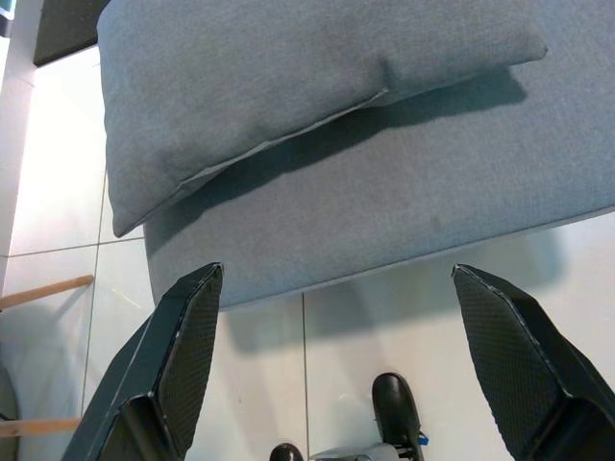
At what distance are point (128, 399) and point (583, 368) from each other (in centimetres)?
7.8

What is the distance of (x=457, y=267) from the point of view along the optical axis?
112mm

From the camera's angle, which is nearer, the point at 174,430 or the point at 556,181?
the point at 174,430

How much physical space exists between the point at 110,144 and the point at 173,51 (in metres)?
0.110

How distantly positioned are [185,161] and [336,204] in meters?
0.145

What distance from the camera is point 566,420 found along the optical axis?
0.066m

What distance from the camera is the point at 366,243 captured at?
1.204 ft

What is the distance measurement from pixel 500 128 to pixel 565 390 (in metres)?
0.321

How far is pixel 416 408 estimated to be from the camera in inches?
25.87

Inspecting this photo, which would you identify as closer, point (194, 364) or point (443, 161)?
point (194, 364)

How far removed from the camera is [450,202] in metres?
0.342

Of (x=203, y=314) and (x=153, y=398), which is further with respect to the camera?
(x=203, y=314)

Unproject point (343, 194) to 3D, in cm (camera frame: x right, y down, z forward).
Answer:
(3.5, -3.2, 37.4)

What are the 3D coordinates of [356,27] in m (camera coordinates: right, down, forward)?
(0.038, -0.152, 0.295)

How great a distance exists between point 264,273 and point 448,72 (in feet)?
0.816

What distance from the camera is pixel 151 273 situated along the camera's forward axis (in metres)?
0.459

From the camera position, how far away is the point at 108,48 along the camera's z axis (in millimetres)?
398

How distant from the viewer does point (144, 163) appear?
358 millimetres

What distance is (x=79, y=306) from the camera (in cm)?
100.9

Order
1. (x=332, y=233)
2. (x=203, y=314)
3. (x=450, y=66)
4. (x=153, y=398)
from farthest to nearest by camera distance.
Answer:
(x=332, y=233), (x=450, y=66), (x=203, y=314), (x=153, y=398)

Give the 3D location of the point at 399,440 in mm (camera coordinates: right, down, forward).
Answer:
(149, 343, 626)

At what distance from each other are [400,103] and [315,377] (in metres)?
0.549

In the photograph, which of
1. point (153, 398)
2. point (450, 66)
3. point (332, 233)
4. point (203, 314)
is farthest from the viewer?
point (332, 233)
